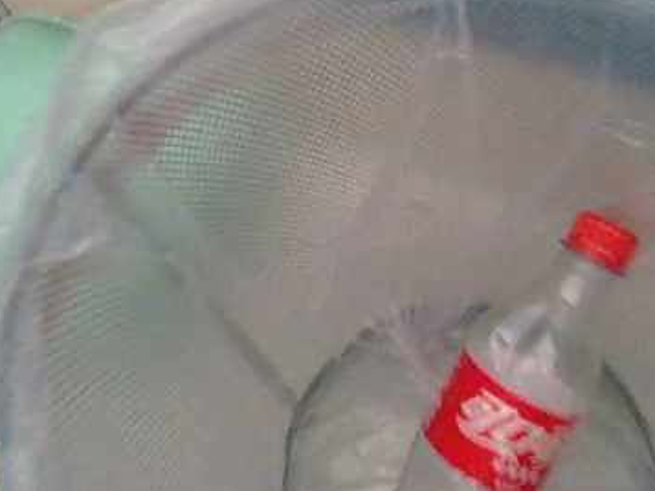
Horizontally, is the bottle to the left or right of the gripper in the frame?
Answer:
Right
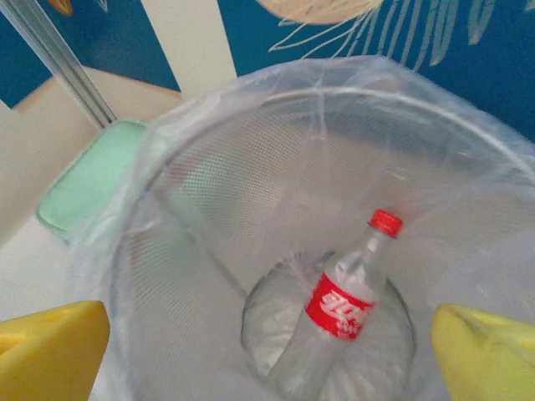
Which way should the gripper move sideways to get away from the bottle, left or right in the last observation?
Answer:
Left
